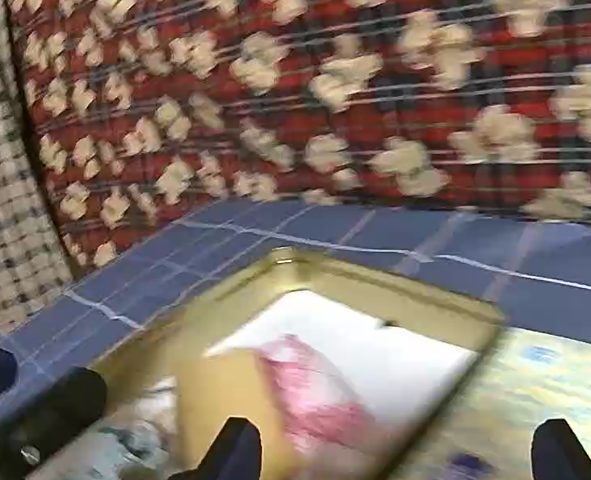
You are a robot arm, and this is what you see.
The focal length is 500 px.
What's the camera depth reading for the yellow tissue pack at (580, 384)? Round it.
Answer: around 0.18 meters
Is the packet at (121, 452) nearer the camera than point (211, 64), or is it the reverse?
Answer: the packet at (121, 452)
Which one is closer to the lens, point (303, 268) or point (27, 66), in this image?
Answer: point (303, 268)
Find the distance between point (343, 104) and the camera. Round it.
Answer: around 0.49 meters
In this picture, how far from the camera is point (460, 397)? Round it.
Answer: around 0.20 meters
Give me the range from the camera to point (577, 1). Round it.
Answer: around 0.31 meters
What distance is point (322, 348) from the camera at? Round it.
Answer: around 0.33 meters
